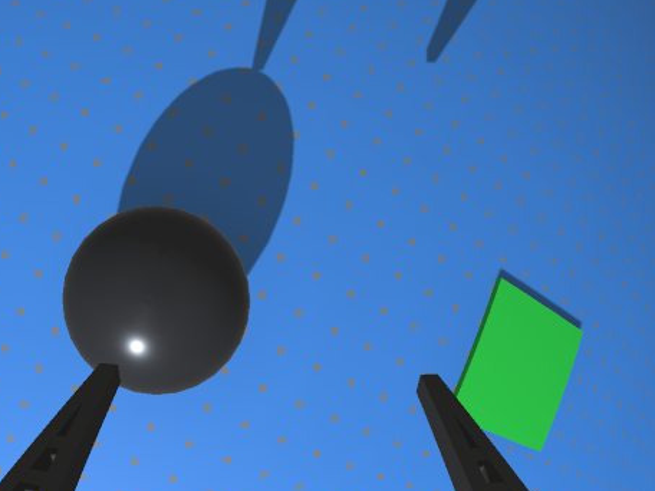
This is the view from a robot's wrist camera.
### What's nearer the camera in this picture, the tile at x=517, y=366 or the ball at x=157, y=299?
ball

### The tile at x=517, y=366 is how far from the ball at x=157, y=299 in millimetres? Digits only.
195

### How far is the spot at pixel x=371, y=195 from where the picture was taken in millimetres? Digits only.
218

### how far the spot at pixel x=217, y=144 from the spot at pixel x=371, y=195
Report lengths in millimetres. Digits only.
76

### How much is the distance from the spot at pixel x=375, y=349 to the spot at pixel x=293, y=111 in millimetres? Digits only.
119

